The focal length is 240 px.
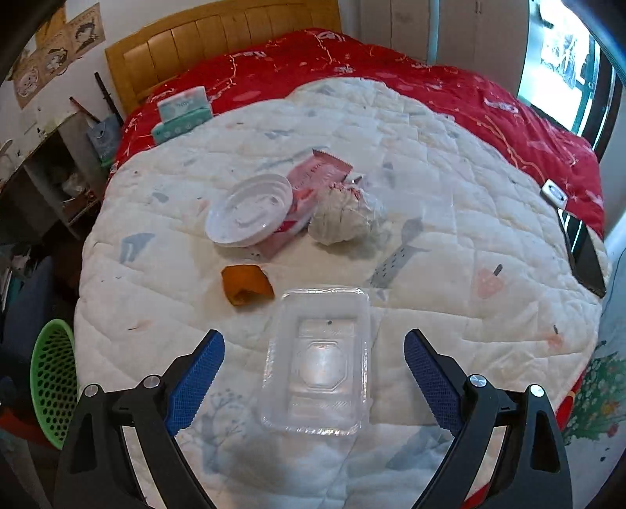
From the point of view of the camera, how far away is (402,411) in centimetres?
12.7

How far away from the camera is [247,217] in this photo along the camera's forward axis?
0.230 meters

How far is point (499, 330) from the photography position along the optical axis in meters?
0.137

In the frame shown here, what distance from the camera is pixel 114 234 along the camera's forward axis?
0.232 metres

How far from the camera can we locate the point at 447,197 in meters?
0.238

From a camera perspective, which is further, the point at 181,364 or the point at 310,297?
the point at 310,297

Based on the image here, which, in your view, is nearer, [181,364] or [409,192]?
[181,364]

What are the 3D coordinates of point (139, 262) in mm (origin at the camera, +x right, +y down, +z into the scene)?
(-181, -4, 205)

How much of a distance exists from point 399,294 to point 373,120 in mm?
377

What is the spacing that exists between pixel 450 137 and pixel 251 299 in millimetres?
428

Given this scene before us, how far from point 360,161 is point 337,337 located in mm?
227

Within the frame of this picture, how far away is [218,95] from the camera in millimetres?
629

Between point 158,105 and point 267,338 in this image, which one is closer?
point 267,338

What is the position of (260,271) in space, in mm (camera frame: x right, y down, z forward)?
(-42, 4, 191)

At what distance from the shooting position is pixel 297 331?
0.165 metres

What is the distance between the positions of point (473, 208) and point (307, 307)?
0.216 m

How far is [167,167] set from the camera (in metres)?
0.328
